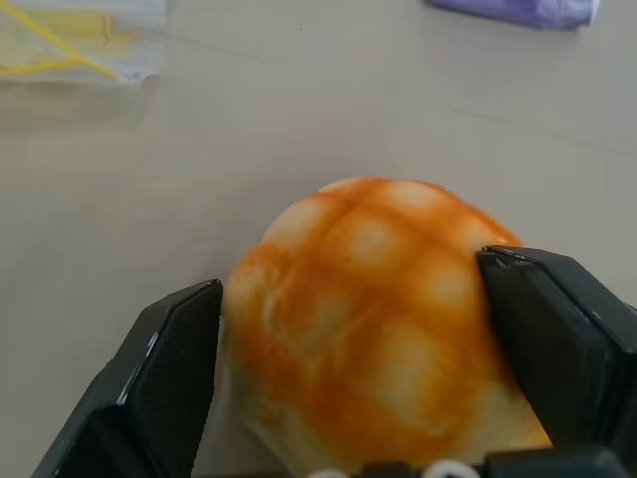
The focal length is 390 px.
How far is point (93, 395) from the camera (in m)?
0.060
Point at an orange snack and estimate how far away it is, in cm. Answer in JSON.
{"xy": [365, 358], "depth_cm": 7.3}
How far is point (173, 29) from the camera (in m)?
0.174
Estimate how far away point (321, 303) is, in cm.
7.7
